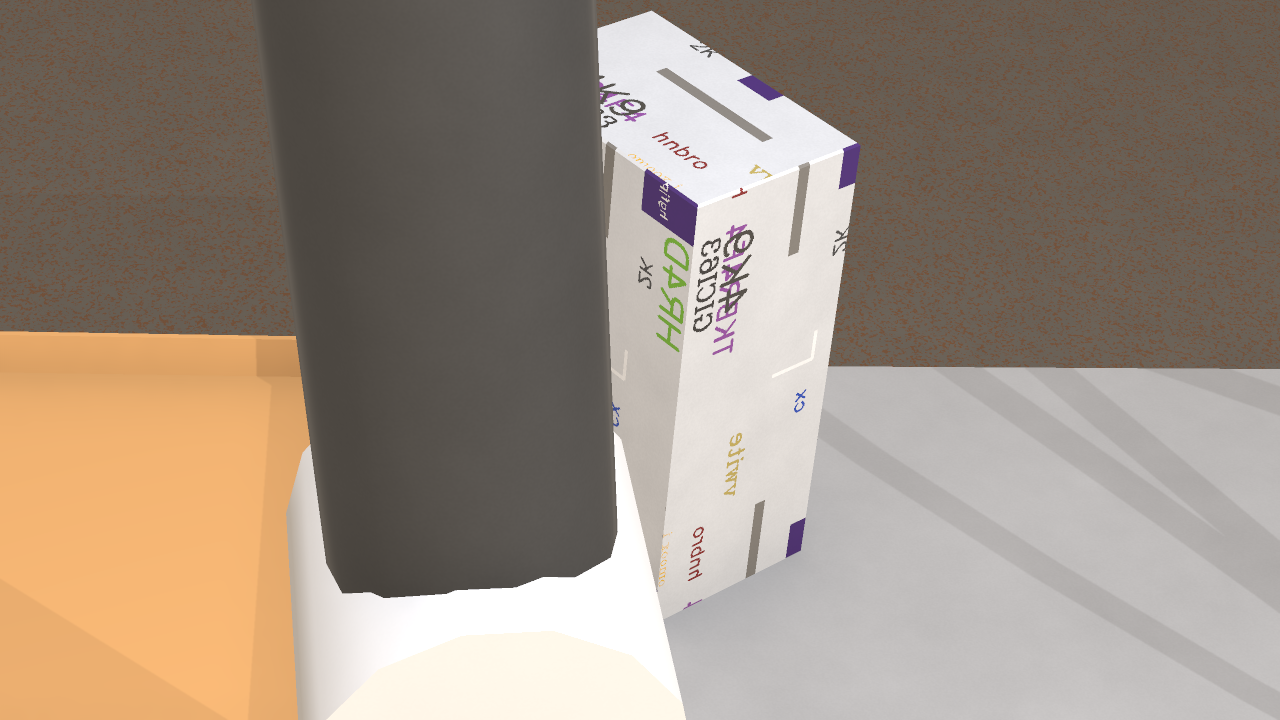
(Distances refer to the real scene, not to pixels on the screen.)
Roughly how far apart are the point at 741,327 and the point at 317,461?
23.5 cm

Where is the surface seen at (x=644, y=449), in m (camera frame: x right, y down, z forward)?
(0.001, 0.029, 0.811)

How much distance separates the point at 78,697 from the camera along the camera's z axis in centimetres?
79.1

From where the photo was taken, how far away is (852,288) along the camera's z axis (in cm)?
251.7

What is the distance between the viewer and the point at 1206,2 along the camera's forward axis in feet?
10.123

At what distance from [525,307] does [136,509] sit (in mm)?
370

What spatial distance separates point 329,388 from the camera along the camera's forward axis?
21.84 inches

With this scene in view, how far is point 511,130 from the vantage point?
50.7cm

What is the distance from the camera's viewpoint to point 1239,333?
2504 millimetres

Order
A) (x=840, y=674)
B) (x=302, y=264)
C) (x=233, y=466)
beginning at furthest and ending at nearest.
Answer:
(x=233, y=466) → (x=840, y=674) → (x=302, y=264)

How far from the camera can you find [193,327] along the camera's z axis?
2379mm

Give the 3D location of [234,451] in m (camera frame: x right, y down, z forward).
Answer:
(-0.145, 0.033, 0.897)

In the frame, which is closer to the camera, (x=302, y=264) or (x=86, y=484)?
(x=302, y=264)

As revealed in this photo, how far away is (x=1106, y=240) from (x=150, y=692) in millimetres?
1954

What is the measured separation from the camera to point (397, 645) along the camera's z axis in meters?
0.568

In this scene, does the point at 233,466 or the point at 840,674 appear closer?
the point at 840,674

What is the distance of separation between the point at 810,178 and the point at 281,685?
0.765 feet

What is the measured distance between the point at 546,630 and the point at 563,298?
7.9 centimetres

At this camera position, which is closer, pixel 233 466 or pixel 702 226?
pixel 702 226

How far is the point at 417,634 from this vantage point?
22.38 inches

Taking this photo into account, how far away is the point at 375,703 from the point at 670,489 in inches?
9.88

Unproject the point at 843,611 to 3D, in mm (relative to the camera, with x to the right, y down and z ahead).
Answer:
(69, 86, 856)

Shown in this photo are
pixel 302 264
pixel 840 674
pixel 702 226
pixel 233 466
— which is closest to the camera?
pixel 302 264
